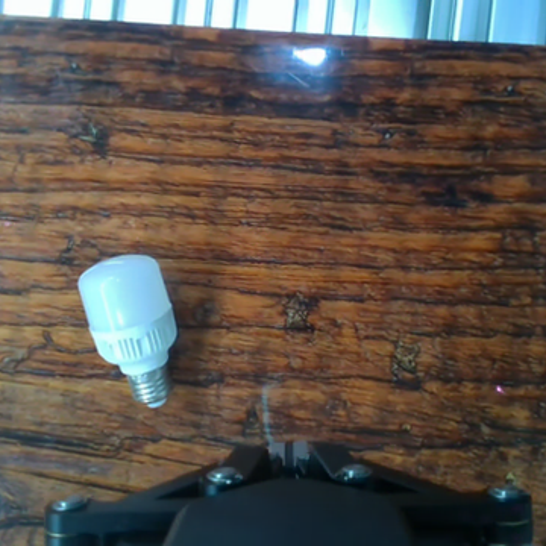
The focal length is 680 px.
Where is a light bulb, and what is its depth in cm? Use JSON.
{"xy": [128, 310], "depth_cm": 39.7}
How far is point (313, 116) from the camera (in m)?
0.45
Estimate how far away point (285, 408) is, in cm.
44.6
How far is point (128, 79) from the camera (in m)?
0.45
